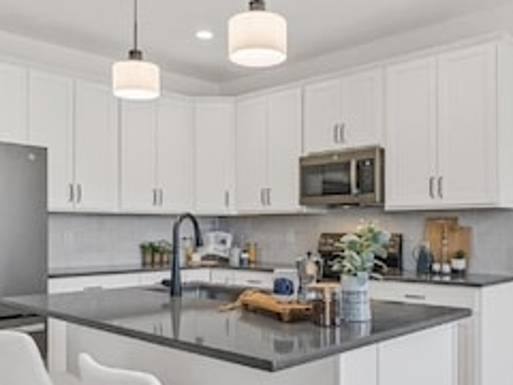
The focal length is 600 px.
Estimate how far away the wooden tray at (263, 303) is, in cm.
217.2
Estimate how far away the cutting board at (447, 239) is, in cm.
423.8
